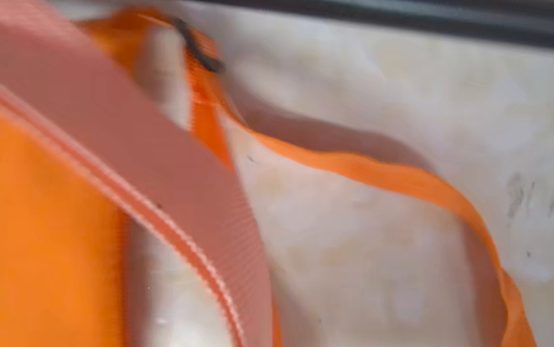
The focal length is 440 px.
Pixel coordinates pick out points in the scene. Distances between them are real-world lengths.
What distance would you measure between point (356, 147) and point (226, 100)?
61 millimetres

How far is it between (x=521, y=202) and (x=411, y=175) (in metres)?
0.056

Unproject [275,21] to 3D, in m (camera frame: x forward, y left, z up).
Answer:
(0.206, 0.001, 0.066)

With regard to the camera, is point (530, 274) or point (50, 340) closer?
point (50, 340)

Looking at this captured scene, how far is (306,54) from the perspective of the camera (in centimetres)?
20.4

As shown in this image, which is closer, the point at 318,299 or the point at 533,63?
the point at 318,299

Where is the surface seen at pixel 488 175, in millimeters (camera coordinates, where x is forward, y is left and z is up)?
(203, -96, -1)

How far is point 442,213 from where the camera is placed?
197 millimetres

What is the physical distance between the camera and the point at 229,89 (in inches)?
7.76

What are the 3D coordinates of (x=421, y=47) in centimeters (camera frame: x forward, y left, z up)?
(21.0, -6.8, 5.5)

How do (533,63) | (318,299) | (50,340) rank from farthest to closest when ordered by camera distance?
1. (533,63)
2. (318,299)
3. (50,340)

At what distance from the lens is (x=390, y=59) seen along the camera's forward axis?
207 millimetres

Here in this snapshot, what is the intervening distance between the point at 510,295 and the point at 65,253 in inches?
7.25

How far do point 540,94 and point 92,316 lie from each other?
0.714ft

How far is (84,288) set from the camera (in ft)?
0.532

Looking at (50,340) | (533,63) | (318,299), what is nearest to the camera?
(50,340)

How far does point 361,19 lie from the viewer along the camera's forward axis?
0.180 meters

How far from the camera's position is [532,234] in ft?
0.658

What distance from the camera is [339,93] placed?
0.663ft

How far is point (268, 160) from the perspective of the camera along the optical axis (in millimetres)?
193

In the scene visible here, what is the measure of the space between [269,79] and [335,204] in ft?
0.199

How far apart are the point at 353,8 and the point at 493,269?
0.121 metres
